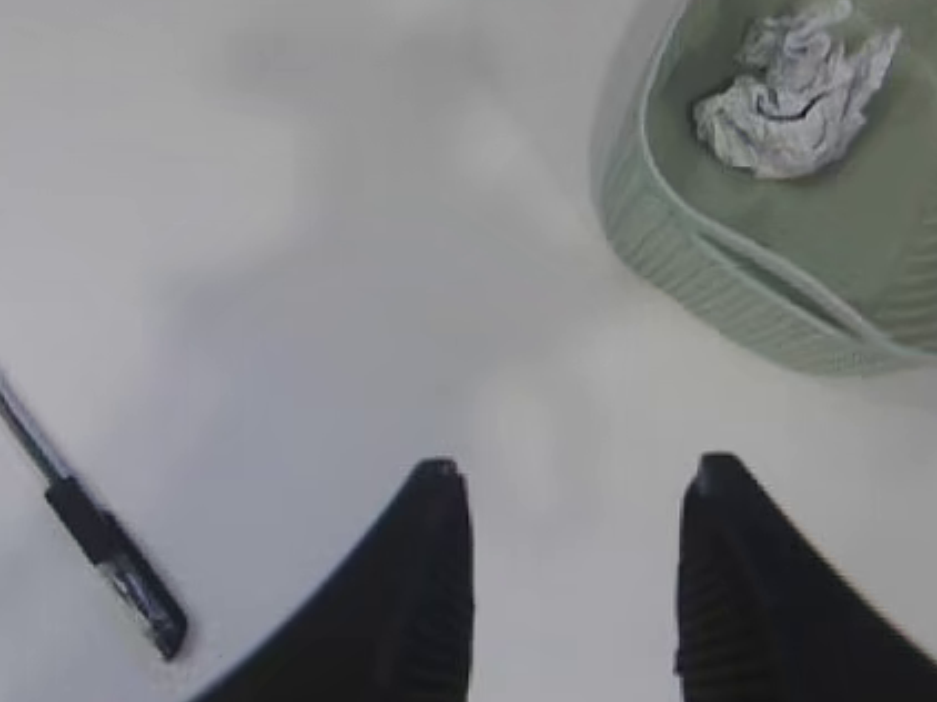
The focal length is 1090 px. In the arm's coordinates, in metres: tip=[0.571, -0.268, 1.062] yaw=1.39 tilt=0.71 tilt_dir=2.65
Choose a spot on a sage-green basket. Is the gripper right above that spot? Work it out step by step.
Sage-green basket: at (880, 263)
Spot straight below the gripper: (351, 522)
Offset right in the image ≈ 0.220 m
Offset up in the image ≈ 0.107 m
Image right, in the arm's axes = (cos(yaw), sin(yaw)) = (cos(1.39), sin(1.39)) = (0.180, 0.984)
Image up, in the arm's axes = (-sin(yaw), cos(yaw)) = (-0.984, 0.180)
Move = offset right × image right + offset up × image up = 0.220 × (0.180, 0.984) + 0.107 × (-0.984, 0.180) = (-0.066, 0.236) m
Goal = tip + move = (0.571, -0.268) + (-0.066, 0.236) = (0.505, -0.032) m
Distance to move = √((-0.066)² + 0.236²) = 0.245 m
Lined up (within 0.02 m)? 0.245 ≥ 0.02, so no
